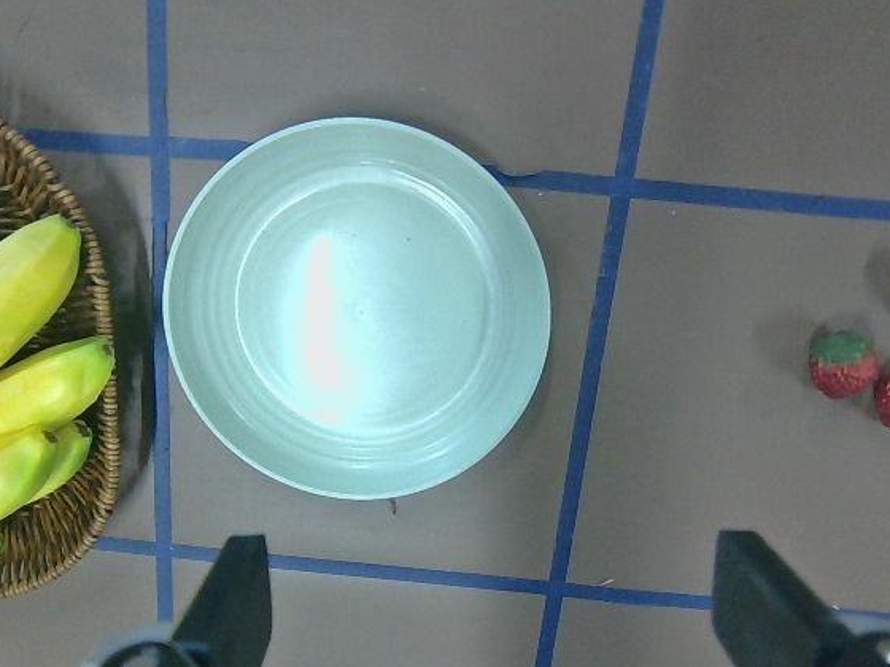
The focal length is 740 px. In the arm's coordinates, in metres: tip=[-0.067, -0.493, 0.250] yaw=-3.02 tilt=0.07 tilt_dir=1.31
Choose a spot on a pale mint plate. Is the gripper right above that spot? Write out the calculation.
Pale mint plate: pixel (358, 307)
Going straight down, the gripper lands at: (480, 320)
Offset right in the image ~ -0.065 m
Offset up in the image ~ 0.007 m
Image right, in the arm's axes = (cos(yaw), sin(yaw)) = (cos(-3.02), sin(-3.02)) = (-0.993, -0.121)
Image up, in the arm's axes = (-sin(yaw), cos(yaw)) = (0.121, -0.993)
Move = offset right * image right + offset up * image up = -0.065 * (-0.993, -0.121) + 0.007 * (0.121, -0.993) = (0.065, 0.001) m
New position = tip + move = (-0.067, -0.493) + (0.065, 0.001) = (-0.002, -0.492) m
Length of the move = sqrt(0.065**2 + 0.001**2) = 0.065 m
Lined up (within 0.02 m)? 0.065 >= 0.02, so no
